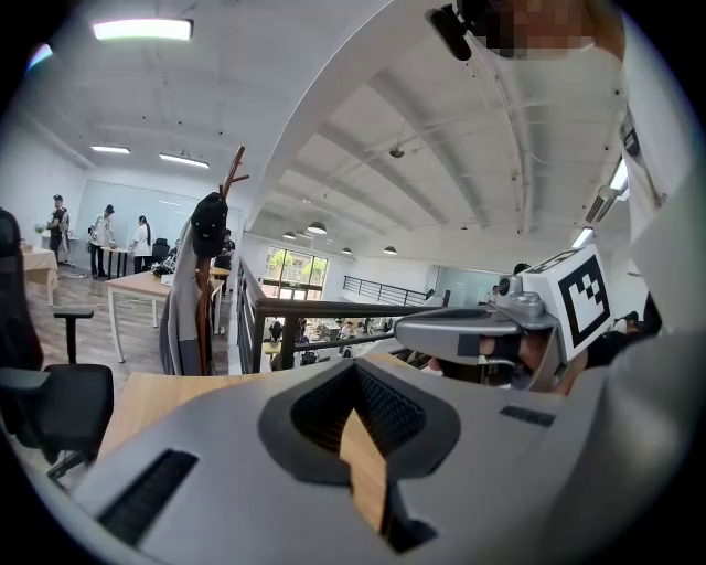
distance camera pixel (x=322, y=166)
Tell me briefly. 12.0 ft, roughly.
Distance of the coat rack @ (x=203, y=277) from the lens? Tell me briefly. That's 2.0 ft.
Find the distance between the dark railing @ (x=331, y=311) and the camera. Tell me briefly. I'd estimate 2.8 ft.
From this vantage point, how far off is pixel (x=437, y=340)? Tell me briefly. 0.4 ft, roughly.
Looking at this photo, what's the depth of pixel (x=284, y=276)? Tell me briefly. Pixel (x=284, y=276) sits about 19.0 ft away.
